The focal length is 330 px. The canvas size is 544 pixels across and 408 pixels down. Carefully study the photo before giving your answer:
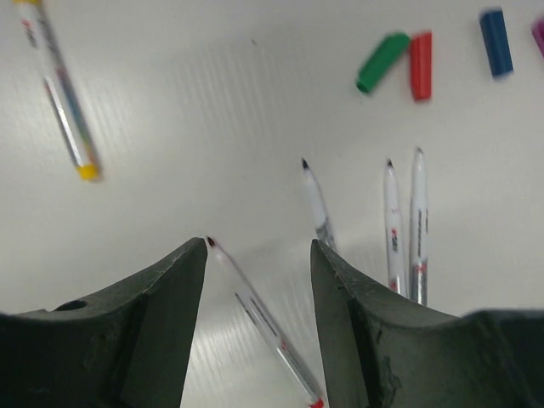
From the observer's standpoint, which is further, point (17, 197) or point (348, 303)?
point (17, 197)

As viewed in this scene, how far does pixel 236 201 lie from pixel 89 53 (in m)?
0.122

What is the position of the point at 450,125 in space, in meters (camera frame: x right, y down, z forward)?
(0.120, -0.054, 0.221)

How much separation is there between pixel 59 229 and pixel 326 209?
0.162m

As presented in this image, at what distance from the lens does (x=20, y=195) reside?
7.55 inches

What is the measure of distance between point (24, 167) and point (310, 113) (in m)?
0.173

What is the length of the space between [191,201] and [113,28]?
11.0 centimetres

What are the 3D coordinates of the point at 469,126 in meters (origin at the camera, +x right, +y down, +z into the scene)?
(0.134, -0.054, 0.223)

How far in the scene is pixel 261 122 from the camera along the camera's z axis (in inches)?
8.10

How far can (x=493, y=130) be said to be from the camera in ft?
0.738

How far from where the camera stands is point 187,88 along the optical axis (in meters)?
0.199

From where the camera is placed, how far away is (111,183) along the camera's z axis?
7.77 inches

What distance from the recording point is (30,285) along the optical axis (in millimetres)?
196

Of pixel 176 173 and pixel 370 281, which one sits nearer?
pixel 370 281

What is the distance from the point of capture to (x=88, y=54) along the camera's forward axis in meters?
0.191

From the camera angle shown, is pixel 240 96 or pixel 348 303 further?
pixel 240 96

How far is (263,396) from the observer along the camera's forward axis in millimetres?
218

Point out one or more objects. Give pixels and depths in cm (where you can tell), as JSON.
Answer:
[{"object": "thin clear red-tipped plastic pen", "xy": [255, 310]}, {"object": "white table", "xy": [212, 102], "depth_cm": 20.1}]
